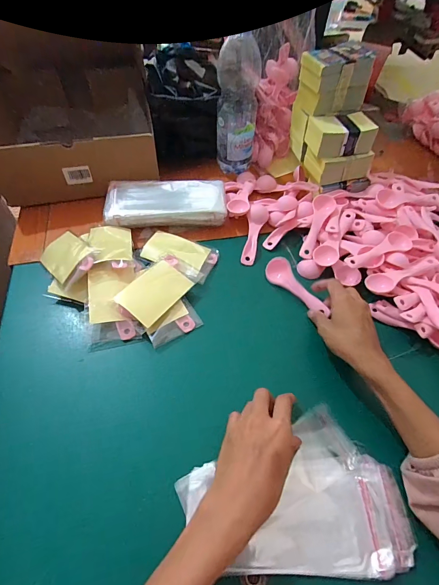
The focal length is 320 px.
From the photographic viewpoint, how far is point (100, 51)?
621 millimetres

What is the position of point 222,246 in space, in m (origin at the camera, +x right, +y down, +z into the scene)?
(0.004, -0.073, 0.509)

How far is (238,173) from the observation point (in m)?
0.61

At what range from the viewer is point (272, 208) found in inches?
21.06

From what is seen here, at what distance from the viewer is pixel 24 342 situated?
397 millimetres

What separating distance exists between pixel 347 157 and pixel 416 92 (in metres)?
0.54

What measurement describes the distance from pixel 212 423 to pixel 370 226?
1.230ft

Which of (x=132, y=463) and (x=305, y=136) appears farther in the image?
(x=305, y=136)

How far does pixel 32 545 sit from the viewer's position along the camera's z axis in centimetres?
31.3

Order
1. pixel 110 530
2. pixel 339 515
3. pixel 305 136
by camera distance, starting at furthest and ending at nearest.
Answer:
pixel 305 136, pixel 110 530, pixel 339 515

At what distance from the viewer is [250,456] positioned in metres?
0.28

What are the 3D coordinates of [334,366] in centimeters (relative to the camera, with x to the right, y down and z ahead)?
(14.3, 9.2, 40.0)

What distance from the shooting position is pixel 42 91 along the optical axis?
0.62 m

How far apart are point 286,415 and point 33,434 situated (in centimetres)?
27.4

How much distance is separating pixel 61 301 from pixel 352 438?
39.6 centimetres

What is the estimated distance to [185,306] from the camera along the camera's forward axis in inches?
17.11

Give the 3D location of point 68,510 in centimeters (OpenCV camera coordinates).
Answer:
(-15.7, 22.6, 33.4)

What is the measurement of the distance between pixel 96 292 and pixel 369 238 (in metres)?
0.40

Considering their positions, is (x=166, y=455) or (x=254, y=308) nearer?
(x=166, y=455)

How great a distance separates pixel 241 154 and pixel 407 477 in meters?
0.51

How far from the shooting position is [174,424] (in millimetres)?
383

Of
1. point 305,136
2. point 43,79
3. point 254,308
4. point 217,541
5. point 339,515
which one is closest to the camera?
point 217,541

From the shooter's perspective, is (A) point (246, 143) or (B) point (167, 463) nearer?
(B) point (167, 463)
